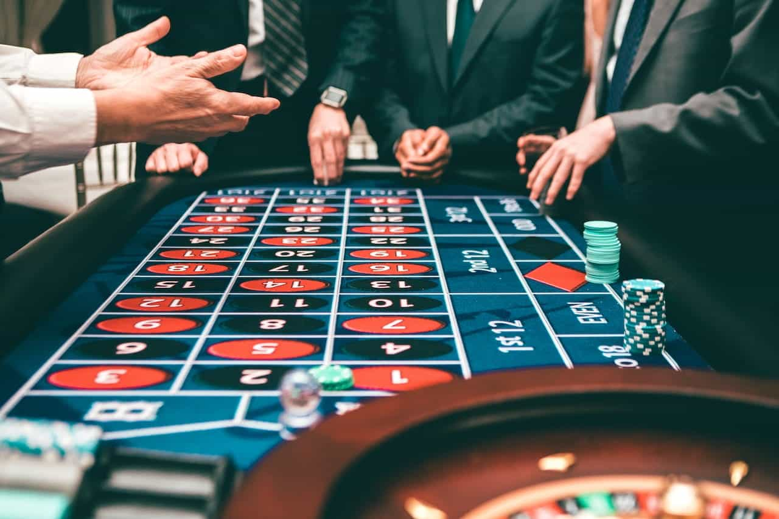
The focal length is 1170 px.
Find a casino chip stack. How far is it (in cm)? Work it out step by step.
Pixel: (644, 316)
Edge pixels: (642, 279), (647, 355)
Apparent span = √((647 − 642)² + (355 − 279)²) = 76 px
True span ≈ 7.3 cm
Depth = focal length × true span / apparent span = 1170 × 7.3 / 76 = 112.4 cm
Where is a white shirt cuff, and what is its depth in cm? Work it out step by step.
Pixel: (61, 124)
Edge pixels: (60, 88), (62, 163)
Apparent span = √((62 − 60)² + (163 − 88)²) = 75 px
True span ≈ 7.8 cm
Depth = focal length × true span / apparent span = 1170 × 7.8 / 75 = 121.7 cm
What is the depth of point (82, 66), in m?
1.519
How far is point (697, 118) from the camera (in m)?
1.747
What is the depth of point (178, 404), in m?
1.012
